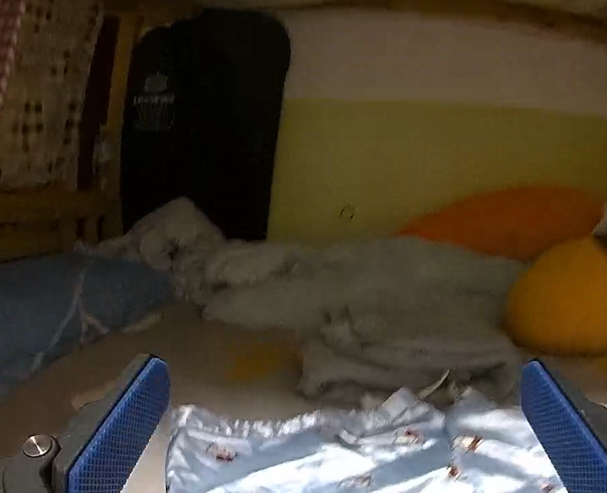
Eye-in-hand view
Checking: how far is pixel (x=436, y=91) from my camera right now? Roughly is fine. Reply in plain English. -> Close to 1143 millimeters.
please estimate depth for pixel (x=547, y=218)
Roughly is fine. Reply in plain English. -> The camera is 961 millimeters from pixel (x=547, y=218).
Distance to pixel (x=603, y=143) exceeds distance to pixel (x=262, y=301) by how much? Roughly is fine. Reply in plain English. -> Close to 269 millimeters.
At what distance from the camera does pixel (x=577, y=42) appear? Roughly is fine. Reply in plain English. -> 1057 millimeters from the camera.
What distance is pixel (x=222, y=408) from the camera at? Roughly is fine. Reply in plain English. -> It's 458 millimeters away.
the depth at pixel (x=605, y=451)? Roughly is fine. Reply in plain English. -> It's 58 millimeters away.
